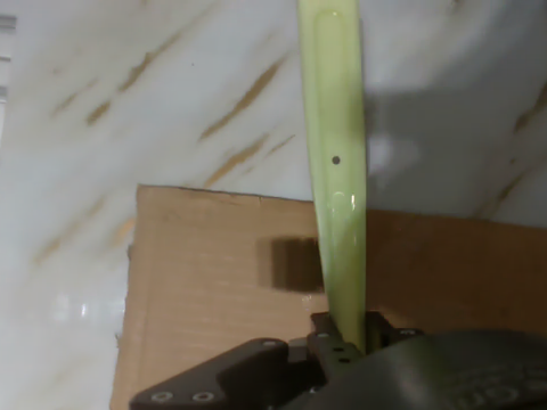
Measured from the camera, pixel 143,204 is 32 centimeters away.
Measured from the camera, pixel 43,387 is 31 centimeters away.
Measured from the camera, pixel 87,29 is 33 centimeters away.
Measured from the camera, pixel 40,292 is 32 centimeters away.
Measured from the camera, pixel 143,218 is 32 centimeters away.
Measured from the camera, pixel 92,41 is 33 centimeters away.
